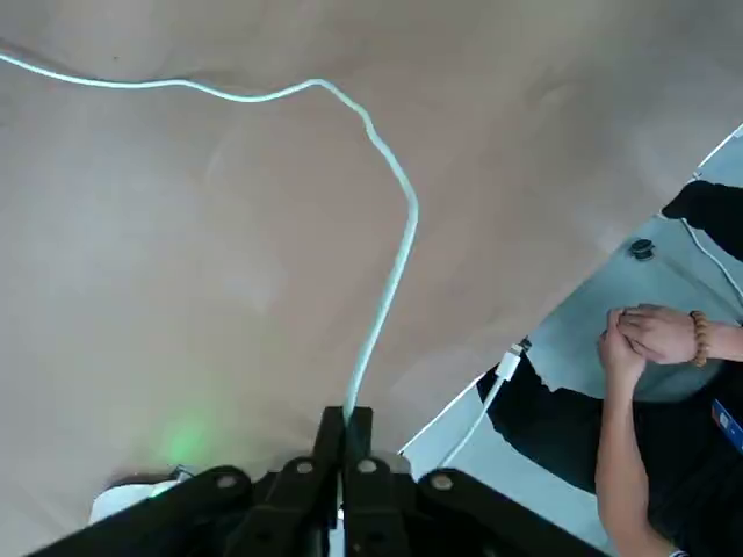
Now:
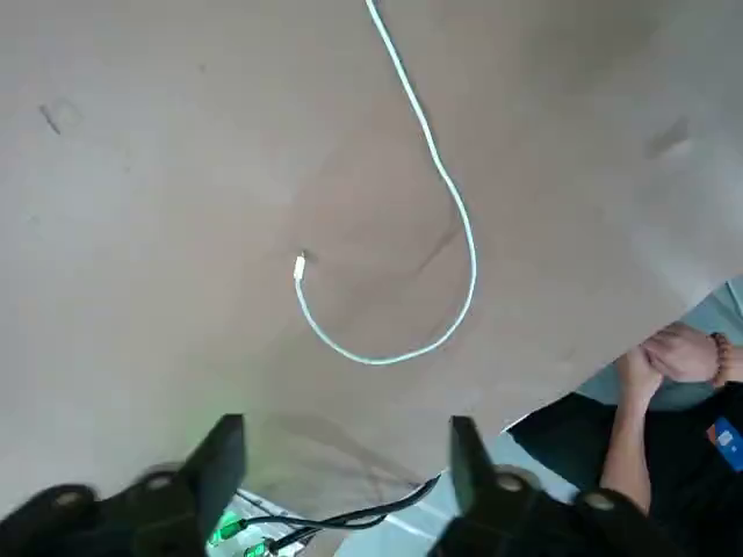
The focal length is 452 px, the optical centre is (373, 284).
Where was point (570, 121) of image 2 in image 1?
[446, 76]
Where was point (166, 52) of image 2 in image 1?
[80, 44]
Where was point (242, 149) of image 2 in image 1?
[156, 127]
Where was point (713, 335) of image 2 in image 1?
[691, 314]
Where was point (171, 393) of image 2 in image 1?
[124, 374]
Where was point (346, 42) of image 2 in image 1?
[231, 22]
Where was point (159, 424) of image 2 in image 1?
[118, 407]
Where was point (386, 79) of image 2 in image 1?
[271, 52]
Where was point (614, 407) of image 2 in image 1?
[601, 400]
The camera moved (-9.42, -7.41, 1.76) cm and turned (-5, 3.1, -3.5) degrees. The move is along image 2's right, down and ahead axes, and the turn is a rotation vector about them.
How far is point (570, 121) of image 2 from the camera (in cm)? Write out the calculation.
Match in image 1: (446, 76)
Lens distortion: small
Without the rotation = (446, 76) rotated by (5, -3.1, 3.5) degrees = (438, 32)
Disparity in x = 438 − 570 = -132 px
Pixels from centre = 438 − 373 = 65 px
Depth = (focal length × move right − pixels from centre × move ahead) / disparity = (452 × (-9.42) − 65 × 1.76) / (-132) = (-4257.84 − 114.4) / (-132) = -4372.24 / (-132) = 33.1 cm
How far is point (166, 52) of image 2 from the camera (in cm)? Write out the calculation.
Match in image 1: (80, 44)
Lens distortion: small
Without the rotation = (80, 44) rotated by (5, -3.1, 3.5) degrees = (44, -40)
Disparity in x = 44 − 166 = -122 px
Pixels from centre = 44 − 373 = -329 px
Depth = (focal length × move right − pixels from centre × move ahead) / disparity = (452 × (-9.42) − (-329) × 1.76) / (-122) = (-4257.84 − (-579.04)) / (-122) = -3678.8 / (-122) = 30.2 cm
